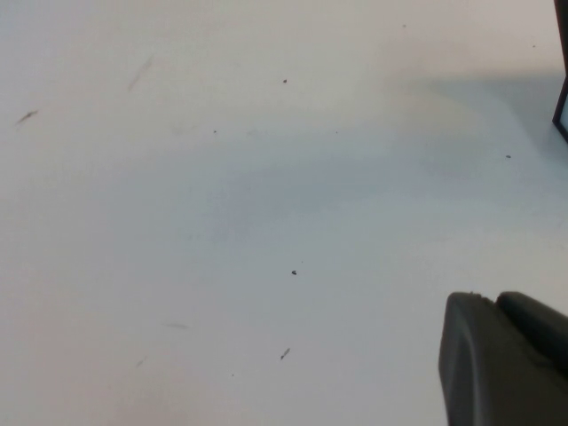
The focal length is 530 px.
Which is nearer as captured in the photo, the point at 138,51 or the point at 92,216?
the point at 92,216

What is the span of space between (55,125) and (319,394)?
11.12 inches

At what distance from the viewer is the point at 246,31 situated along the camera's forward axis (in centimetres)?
46.0

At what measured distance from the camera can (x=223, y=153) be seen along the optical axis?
34.9 centimetres

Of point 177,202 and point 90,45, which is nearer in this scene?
point 177,202

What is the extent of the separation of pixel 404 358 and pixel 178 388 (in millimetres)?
100

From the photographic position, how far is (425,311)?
0.818 feet

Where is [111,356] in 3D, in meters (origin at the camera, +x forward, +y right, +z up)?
(0.253, -0.079, -0.064)

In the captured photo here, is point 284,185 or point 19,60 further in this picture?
point 19,60

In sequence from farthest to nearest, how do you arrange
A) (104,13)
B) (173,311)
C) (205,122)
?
1. (104,13)
2. (205,122)
3. (173,311)

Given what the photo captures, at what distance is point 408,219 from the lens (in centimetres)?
29.1

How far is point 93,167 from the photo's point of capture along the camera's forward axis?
1.160ft

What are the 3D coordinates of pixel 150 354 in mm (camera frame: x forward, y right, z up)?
(251, -61, -63)

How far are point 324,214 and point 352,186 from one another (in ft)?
0.089

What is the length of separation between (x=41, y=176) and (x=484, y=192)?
0.275 m

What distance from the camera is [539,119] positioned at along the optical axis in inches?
13.31

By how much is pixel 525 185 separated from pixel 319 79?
168 millimetres

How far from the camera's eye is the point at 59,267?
0.297 metres

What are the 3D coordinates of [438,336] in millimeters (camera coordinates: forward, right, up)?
(240, 70, -52)

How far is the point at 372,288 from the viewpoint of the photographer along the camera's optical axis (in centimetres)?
26.2

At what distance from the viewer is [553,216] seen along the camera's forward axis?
28.1cm

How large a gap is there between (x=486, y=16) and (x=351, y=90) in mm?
147

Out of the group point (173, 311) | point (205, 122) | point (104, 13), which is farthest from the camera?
point (104, 13)
